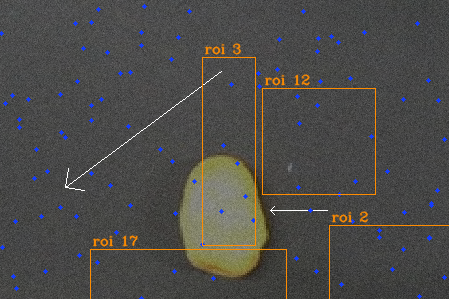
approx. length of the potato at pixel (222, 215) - 9.7 cm
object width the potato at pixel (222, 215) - 6.6 cm
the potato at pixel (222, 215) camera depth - 53.7 cm
